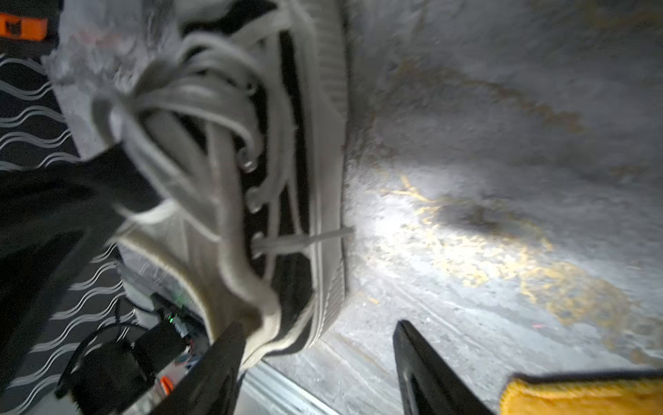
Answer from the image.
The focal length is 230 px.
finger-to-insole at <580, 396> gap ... 13.1 cm
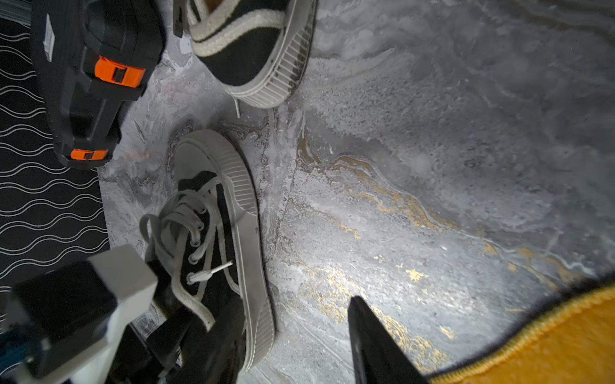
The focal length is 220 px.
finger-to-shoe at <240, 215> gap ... 13.4 cm
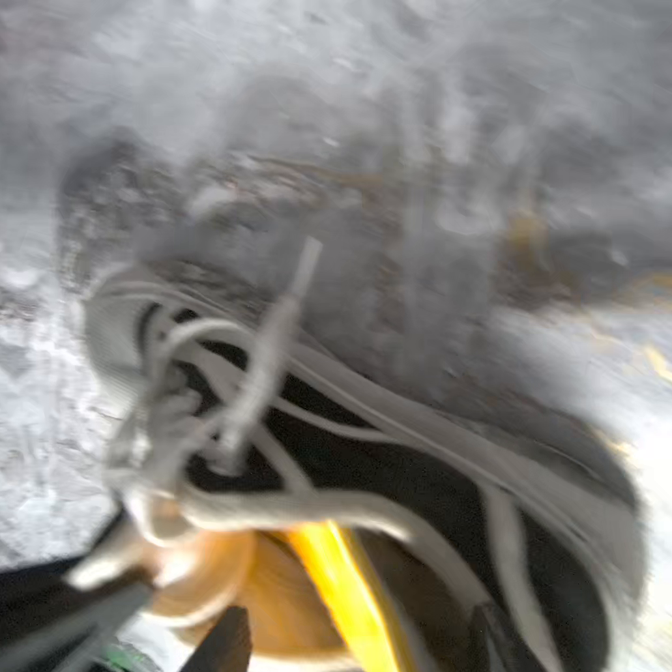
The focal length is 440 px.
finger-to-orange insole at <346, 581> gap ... 2.9 cm
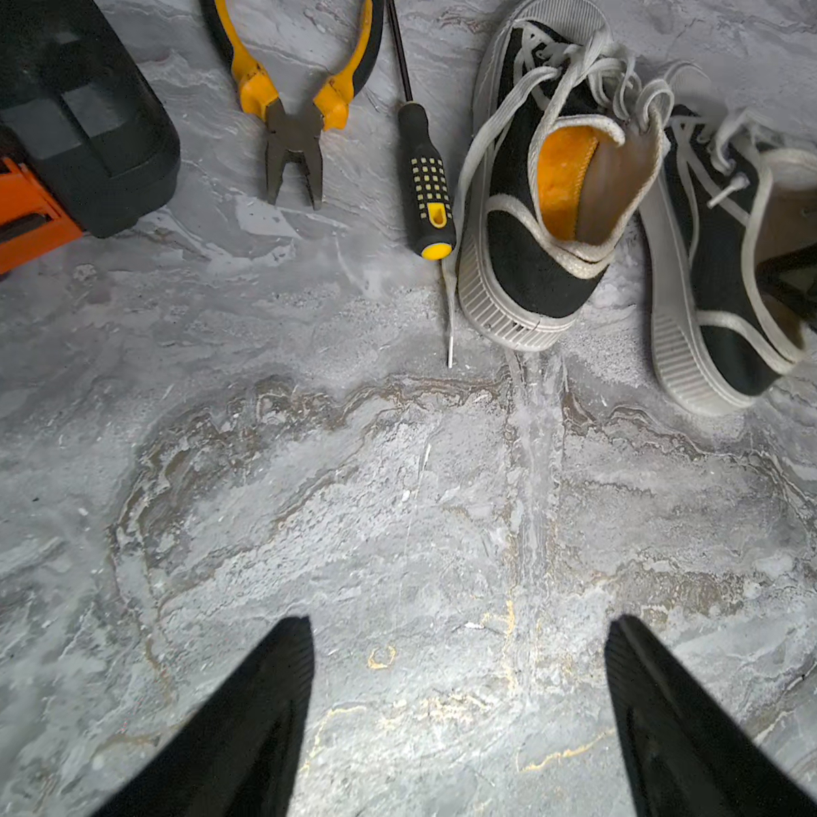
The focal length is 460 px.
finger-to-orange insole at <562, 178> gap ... 27.4 cm
